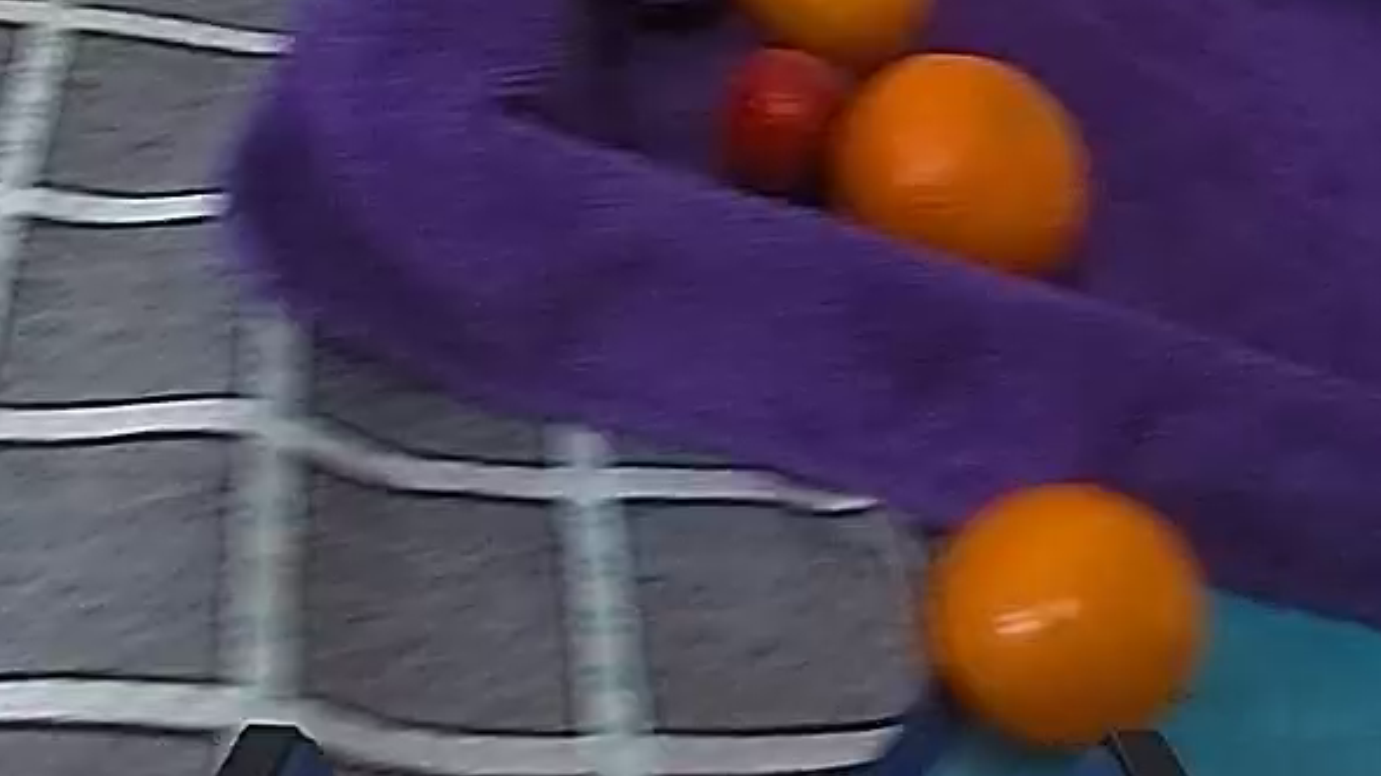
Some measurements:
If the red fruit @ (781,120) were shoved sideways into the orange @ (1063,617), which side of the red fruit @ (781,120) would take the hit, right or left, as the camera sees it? right
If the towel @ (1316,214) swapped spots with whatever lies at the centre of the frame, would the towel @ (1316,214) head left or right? left
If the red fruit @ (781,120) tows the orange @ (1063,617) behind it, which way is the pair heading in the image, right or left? left
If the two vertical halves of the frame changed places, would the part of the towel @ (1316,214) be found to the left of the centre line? yes
